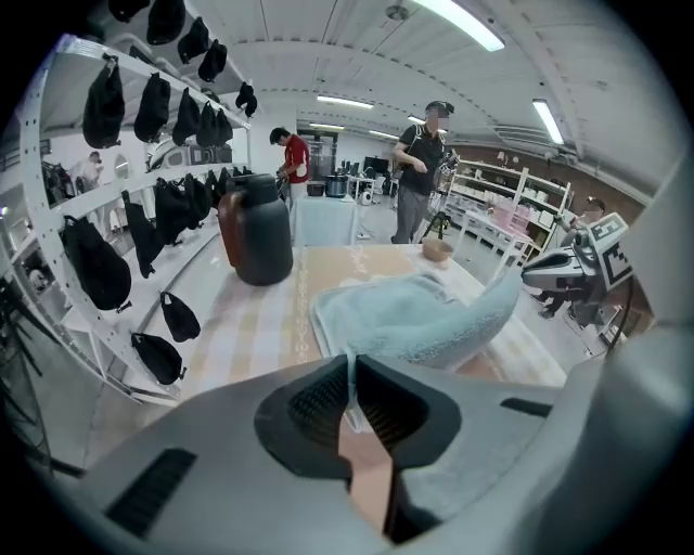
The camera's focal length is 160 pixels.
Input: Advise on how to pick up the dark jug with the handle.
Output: Grip it firmly by its handle and keep it upright in case there is liquid inside.
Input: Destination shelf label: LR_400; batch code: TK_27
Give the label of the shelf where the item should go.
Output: The item should go to the shelf labelled LR_400.
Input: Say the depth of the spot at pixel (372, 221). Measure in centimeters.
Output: 335.8
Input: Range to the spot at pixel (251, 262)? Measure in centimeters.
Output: 28.5
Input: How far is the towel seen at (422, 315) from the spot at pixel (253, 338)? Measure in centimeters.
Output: 29.8
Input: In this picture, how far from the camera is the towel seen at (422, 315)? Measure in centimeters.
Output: 28.8
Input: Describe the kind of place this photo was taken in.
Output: An indoor workshop or lab
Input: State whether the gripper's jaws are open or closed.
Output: Closed or nearly closed
